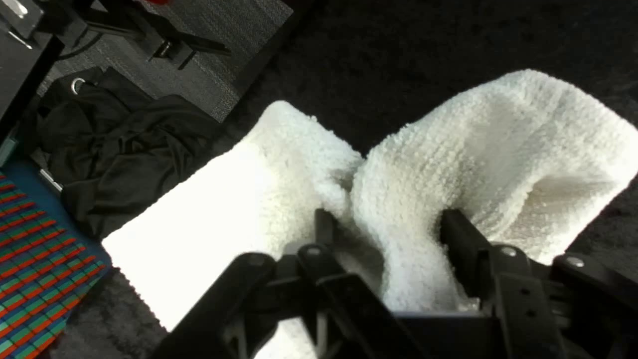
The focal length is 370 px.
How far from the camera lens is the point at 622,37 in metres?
0.15

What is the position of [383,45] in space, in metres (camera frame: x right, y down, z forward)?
(0.028, -0.060, 0.161)

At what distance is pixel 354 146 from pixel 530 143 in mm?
75

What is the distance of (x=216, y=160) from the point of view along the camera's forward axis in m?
0.17

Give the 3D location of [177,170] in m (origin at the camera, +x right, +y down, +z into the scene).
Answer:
(-0.442, -0.037, 1.127)

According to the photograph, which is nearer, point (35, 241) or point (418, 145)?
point (418, 145)

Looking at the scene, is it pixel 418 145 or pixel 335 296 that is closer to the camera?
pixel 335 296

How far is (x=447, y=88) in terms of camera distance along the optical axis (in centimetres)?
16.2

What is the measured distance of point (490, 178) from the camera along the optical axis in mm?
137

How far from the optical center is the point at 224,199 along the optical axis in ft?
0.54

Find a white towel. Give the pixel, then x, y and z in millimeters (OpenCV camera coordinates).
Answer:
(529, 124), at (75, -20, 131)

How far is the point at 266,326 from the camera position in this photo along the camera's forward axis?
0.382 feet

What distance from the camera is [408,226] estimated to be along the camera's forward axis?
138 mm

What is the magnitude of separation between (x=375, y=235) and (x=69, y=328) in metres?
0.23

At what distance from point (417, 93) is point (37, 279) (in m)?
1.20

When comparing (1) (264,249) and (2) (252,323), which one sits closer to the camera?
(2) (252,323)

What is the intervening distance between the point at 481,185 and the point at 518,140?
0.067ft

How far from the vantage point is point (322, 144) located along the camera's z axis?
159 millimetres
